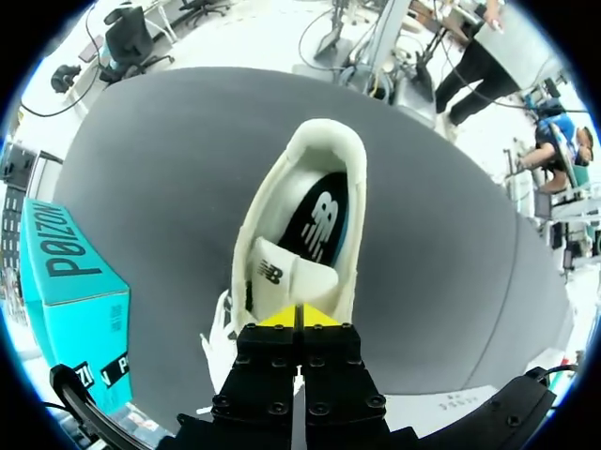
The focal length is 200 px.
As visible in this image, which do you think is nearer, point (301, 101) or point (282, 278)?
point (282, 278)

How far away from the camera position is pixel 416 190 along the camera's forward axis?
0.705ft

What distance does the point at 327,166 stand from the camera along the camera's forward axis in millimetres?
135

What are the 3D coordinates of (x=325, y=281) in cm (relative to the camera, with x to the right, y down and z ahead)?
(1.5, 3.2, 12.2)

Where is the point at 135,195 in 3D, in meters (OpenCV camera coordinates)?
(-0.246, -0.052, 0.214)

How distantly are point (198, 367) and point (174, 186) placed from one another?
0.242 meters

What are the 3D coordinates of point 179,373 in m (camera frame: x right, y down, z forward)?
(-0.175, 0.205, 0.187)

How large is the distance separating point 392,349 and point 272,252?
0.654 ft

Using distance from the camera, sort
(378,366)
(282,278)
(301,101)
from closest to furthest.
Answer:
(282,278) → (378,366) → (301,101)

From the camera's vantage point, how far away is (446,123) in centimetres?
100.5

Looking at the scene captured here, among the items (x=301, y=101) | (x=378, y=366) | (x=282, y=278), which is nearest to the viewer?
(x=282, y=278)

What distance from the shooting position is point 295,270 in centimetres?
12.3

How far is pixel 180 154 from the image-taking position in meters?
0.219

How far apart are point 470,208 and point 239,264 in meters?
0.310

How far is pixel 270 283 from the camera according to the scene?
12.7 centimetres

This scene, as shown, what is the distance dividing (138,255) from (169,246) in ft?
0.210

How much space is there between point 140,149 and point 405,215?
40.1cm

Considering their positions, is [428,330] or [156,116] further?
[156,116]

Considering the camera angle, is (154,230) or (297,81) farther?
(297,81)

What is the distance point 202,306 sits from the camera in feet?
0.655

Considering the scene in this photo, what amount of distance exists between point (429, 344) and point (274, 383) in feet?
0.815

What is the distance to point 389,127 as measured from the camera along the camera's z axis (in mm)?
223

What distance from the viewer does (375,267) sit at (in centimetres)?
20.5
